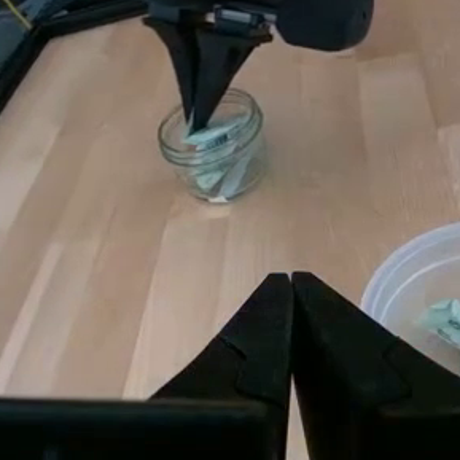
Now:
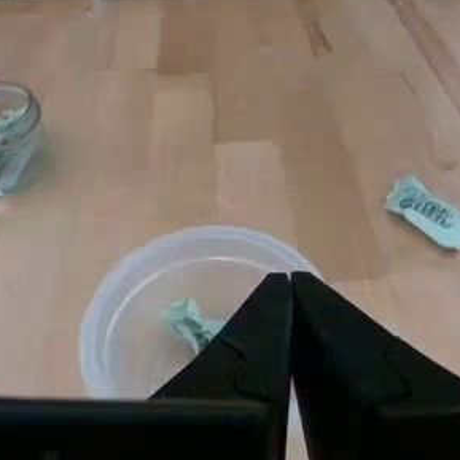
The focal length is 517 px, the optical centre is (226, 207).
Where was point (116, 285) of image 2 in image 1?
[380, 289]
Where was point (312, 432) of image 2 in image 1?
on the gripper
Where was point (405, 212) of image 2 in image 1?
out of view
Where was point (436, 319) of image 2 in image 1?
out of view
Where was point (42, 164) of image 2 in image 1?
[256, 164]
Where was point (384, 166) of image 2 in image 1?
out of view
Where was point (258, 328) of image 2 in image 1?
on the gripper
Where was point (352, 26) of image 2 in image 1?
out of view
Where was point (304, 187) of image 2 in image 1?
out of view
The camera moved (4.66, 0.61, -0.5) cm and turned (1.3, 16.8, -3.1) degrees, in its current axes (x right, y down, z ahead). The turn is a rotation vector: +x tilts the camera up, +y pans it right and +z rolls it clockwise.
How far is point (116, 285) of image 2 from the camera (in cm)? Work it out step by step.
Match in image 1: (380, 289)
Lens distortion: small
Corrected for the turn = (380, 289) rotated by (-1.3, -16.8, 3.1) degrees = (220, 301)
Shift in x = 220 - 116 = 104 px
Pixels from centre = 220 - 226 = -6 px
Depth = (focal length · move right - pixels from centre · move ahead) / shift = (517 · 4.66 - (-6) · (-0.5)) / 104 = (2409.22 - 3) / 104 = 2406.22 / 104 = 23.1 cm
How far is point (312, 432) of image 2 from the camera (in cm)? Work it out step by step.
Match in image 1: it moves with the camera, so can't triangulate
Depth ≈ 8.2 cm
